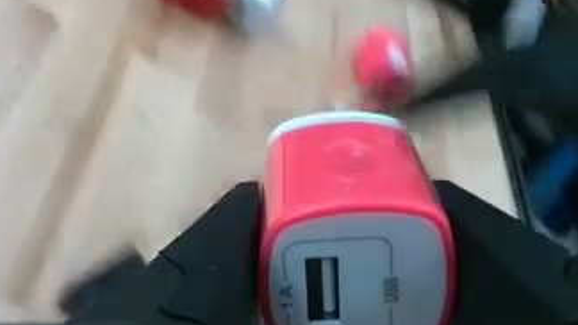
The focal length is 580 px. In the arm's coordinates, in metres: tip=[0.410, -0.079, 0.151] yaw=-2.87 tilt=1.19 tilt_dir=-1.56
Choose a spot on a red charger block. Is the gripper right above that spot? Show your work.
Red charger block: at (354, 234)
Where the gripper would land: (351, 203)
Error right in the picture ≈ -0.014 m
Error up in the picture ≈ -0.019 m
Picture right, in the arm's axes = (cos(yaw), sin(yaw)) = (cos(-2.87), sin(-2.87)) = (-0.963, -0.268)
Picture up, in the arm's axes = (-sin(yaw), cos(yaw)) = (0.268, -0.963)
Move = error right × picture right + error up × picture up = -0.014 × (-0.963, -0.268) + (-0.019) × (0.268, -0.963) = (0.008, 0.022) m
New position = tip + move = (0.410, -0.079) + (0.008, 0.022) = (0.418, -0.057) m
Length of the move = √(0.008² + 0.022²) = 0.023 m
Lined up (within 0.02 m)? 0.023 ≥ 0.02, so no
